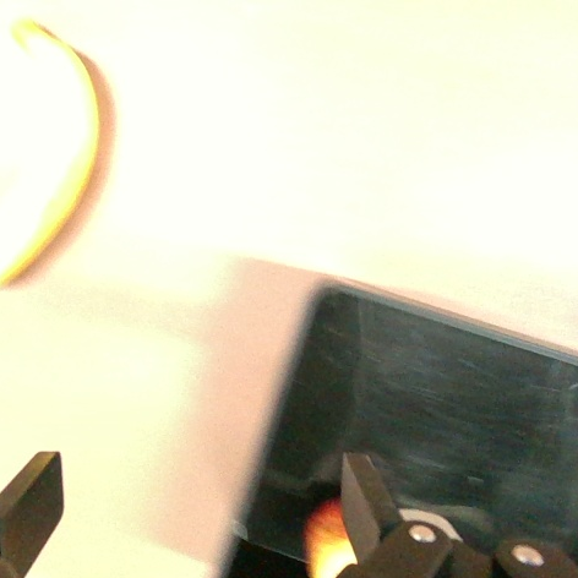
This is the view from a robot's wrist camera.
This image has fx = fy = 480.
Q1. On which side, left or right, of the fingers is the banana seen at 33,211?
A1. left

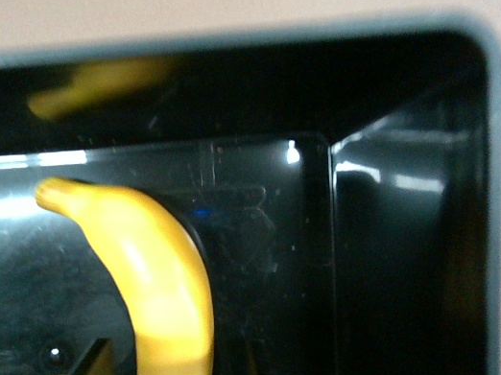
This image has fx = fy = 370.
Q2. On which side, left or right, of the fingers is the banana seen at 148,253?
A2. left

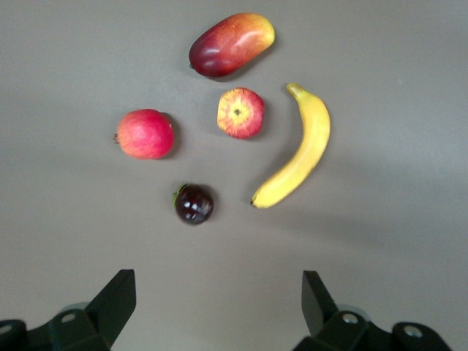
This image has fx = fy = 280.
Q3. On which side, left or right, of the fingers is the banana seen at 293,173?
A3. right

